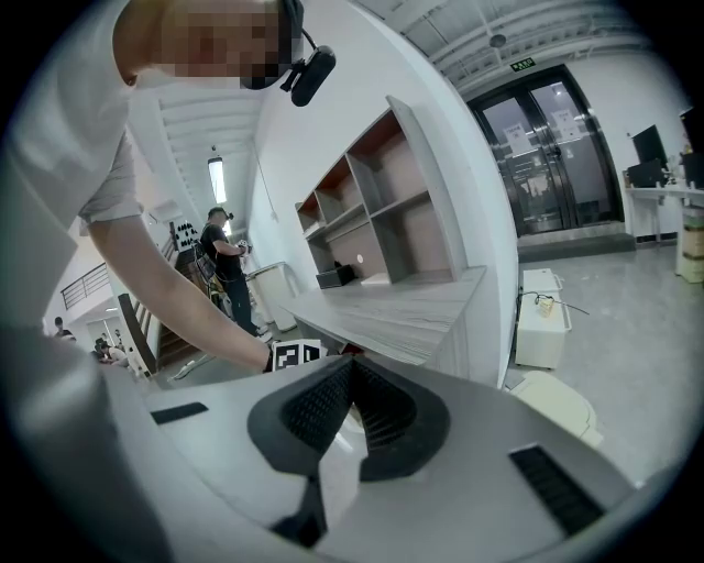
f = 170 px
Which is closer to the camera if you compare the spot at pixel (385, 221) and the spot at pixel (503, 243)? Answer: The spot at pixel (503, 243).
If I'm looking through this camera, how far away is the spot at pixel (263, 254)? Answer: 3.497 meters.
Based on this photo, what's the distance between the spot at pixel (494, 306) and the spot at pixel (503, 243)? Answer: 0.227 meters.
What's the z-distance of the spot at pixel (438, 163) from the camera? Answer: 0.458 meters.
